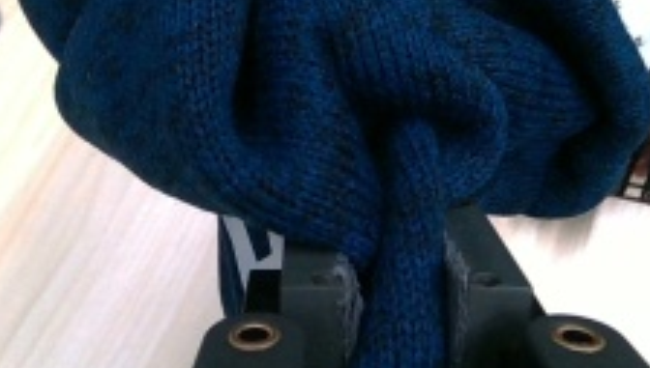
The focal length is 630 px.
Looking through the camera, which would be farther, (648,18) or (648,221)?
(648,221)

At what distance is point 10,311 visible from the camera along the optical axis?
1.199 feet

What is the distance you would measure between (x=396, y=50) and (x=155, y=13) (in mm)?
34

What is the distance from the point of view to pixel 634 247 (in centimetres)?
38.6

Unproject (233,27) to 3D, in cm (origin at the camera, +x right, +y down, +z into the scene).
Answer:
(-1.3, -2.1, 8.7)

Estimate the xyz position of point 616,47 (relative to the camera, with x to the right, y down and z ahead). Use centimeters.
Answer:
(4.7, -2.2, 10.1)

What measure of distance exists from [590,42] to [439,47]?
0.027 metres

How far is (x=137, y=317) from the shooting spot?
365mm

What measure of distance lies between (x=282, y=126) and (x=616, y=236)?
35.4cm

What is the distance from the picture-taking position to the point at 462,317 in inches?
3.12

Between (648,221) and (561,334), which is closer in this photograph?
(561,334)

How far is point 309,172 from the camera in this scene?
88 millimetres

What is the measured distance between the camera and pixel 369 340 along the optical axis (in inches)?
3.29

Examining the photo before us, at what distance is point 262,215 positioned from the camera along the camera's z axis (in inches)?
3.51

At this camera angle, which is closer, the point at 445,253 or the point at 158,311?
the point at 445,253

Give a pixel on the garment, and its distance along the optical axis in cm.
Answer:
(361,85), 9.2 cm

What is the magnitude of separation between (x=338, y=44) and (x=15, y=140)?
1.223 ft

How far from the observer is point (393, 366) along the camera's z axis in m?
0.081
